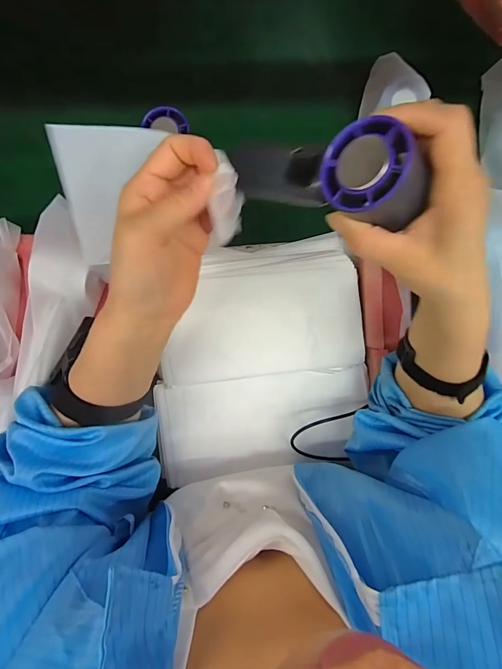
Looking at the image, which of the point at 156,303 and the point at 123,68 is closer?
the point at 156,303

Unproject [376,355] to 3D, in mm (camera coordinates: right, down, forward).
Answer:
(149, 25, 416)

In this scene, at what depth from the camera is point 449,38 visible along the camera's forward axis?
22.41 inches

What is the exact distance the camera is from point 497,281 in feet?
1.232

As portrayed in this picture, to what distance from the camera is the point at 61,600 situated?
0.679 feet

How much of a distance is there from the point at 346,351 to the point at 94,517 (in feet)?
0.968

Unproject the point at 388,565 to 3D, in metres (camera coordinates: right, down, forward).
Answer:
(0.088, 0.148, 0.226)

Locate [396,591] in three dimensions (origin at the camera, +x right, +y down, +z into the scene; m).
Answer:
(0.077, 0.136, 0.187)

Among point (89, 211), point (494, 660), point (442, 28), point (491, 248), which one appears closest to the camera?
point (494, 660)

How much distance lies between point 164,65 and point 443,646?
2.679 ft

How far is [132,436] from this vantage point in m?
0.308

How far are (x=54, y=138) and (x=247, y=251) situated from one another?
22.5 centimetres

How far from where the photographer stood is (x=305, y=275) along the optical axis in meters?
0.388

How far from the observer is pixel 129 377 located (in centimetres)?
28.3

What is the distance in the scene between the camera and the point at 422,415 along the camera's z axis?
33.2 cm

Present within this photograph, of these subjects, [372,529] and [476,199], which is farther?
[372,529]

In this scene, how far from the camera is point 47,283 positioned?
1.111 ft

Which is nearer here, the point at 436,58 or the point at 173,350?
the point at 173,350

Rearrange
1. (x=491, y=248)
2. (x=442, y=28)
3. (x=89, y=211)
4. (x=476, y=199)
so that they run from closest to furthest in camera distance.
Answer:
(x=476, y=199) → (x=89, y=211) → (x=491, y=248) → (x=442, y=28)

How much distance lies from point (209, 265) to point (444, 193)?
0.809 ft

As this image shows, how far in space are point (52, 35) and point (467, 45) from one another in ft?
2.148

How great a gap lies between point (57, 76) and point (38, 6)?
92 millimetres

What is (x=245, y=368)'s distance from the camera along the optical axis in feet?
1.319
